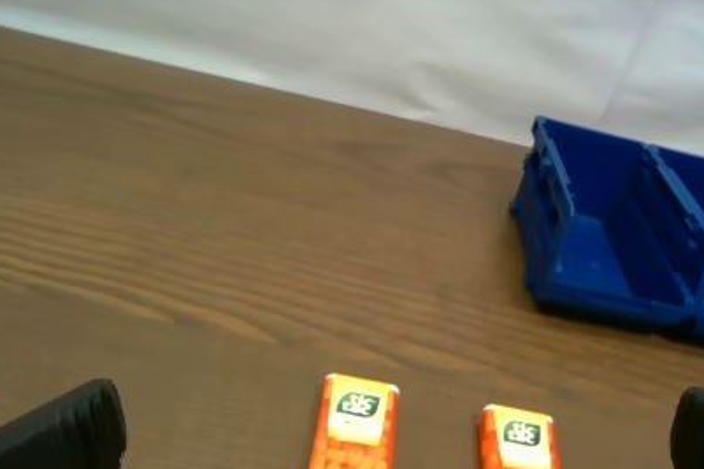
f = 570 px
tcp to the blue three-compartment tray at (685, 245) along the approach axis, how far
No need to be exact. 0.26 metres
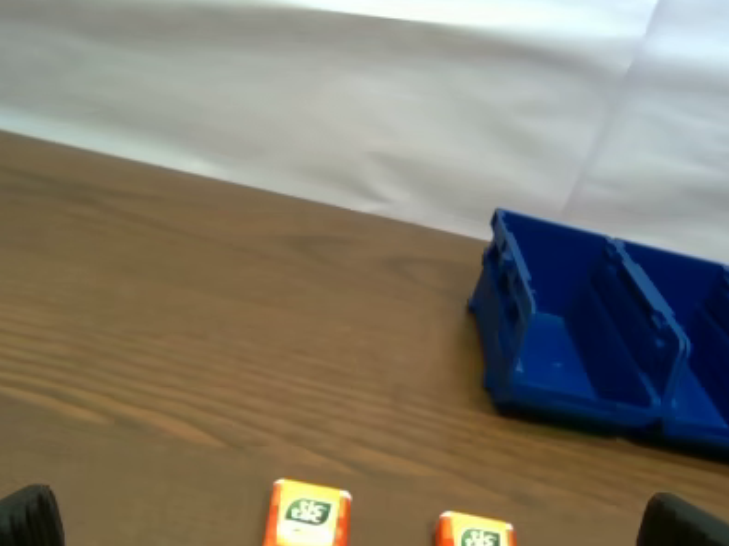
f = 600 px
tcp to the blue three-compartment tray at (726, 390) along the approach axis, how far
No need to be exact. 0.31 metres
